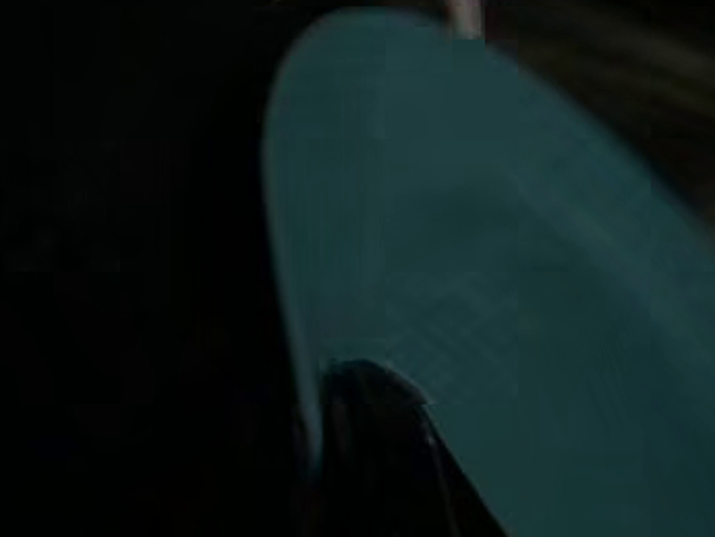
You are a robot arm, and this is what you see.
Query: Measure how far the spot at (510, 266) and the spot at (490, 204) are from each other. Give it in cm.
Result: 1.4 cm.
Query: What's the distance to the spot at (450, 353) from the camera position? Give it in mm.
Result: 156 mm.
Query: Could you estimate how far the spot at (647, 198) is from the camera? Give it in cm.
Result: 21.6 cm.
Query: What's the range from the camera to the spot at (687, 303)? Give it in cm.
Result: 21.9 cm.
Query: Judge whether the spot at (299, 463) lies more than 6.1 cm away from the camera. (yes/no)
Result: Yes.
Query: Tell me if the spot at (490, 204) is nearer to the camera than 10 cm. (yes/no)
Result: No.
